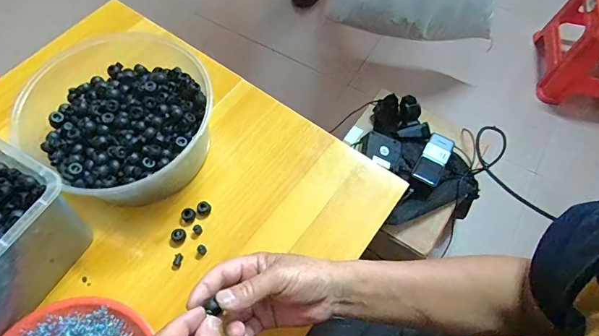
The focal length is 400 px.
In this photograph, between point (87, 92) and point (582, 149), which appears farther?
point (582, 149)

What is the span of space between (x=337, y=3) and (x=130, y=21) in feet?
2.080

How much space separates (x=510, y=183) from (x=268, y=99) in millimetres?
970

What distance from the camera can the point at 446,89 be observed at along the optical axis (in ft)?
4.423

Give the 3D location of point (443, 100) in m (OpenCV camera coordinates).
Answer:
(0.499, -0.232, 1.363)

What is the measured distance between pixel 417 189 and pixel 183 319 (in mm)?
589

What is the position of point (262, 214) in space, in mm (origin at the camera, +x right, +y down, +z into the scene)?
(-48, 62, 535)

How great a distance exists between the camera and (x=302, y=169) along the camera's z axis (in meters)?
0.560

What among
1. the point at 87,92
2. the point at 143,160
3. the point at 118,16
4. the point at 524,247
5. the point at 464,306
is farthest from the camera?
the point at 524,247

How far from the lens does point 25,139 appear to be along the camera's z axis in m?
0.496

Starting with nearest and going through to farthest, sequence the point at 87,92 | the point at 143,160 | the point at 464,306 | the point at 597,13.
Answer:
the point at 464,306, the point at 143,160, the point at 87,92, the point at 597,13

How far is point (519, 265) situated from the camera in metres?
0.425

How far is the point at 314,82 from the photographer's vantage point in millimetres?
1417

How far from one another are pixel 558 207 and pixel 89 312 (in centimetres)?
130.1

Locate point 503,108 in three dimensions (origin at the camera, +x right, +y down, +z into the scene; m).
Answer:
(0.681, -0.197, 1.304)

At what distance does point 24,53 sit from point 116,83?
4.797 feet

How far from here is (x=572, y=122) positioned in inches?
51.55

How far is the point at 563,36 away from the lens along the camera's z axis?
4.548ft

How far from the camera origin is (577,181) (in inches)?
48.79

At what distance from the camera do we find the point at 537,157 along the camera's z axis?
49.03 inches

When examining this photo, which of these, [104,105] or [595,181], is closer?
[104,105]

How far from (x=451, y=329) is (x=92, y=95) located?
0.521 metres

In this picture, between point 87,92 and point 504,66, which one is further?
point 504,66
